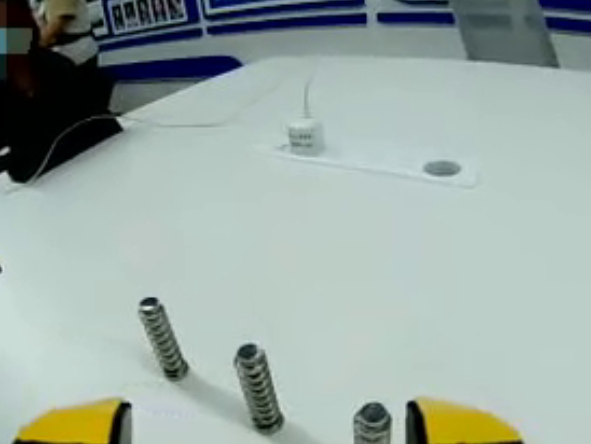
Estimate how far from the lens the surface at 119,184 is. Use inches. Its depth is about 22.1 inches.
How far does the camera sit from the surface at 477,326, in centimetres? About 27.1 centimetres.
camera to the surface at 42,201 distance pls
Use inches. Close to 21.6 inches.
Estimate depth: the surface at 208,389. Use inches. It's about 10.2 inches away.
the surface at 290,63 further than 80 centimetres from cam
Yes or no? yes
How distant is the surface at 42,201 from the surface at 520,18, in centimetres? About 145.9 centimetres apart.
